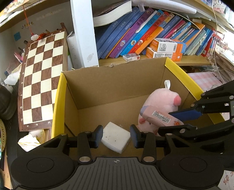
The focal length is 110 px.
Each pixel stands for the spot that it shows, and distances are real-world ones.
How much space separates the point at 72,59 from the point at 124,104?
8.87 inches

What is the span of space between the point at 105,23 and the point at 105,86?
0.572ft

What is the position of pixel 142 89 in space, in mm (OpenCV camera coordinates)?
(64, -29, 274)

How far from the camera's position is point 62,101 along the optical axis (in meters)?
0.152

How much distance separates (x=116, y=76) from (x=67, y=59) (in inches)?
6.24

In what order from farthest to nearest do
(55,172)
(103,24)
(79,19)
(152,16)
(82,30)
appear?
(152,16), (103,24), (82,30), (79,19), (55,172)

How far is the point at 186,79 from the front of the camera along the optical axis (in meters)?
0.179

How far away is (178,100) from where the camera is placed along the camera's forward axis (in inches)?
7.26

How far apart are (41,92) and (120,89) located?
187 millimetres

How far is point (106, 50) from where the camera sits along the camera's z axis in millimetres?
343

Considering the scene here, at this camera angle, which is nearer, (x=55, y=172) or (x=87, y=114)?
(x=55, y=172)

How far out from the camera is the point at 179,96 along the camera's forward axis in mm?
206

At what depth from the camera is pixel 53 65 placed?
0.221 metres

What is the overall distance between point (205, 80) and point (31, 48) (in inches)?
26.73

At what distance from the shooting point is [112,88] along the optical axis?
0.246 m

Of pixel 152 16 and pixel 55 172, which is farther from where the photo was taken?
pixel 152 16

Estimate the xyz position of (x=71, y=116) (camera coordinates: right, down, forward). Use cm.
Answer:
(-8.5, 2.9, 18.7)

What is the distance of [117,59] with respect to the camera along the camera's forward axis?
36.2 cm

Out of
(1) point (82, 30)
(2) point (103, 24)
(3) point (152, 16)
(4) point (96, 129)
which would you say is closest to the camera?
(4) point (96, 129)

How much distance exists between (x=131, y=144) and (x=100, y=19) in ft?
1.020

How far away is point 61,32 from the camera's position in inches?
9.68

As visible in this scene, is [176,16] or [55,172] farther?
[176,16]

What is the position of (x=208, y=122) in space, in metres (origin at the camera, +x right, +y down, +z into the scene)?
(0.157, 0.038, 0.136)
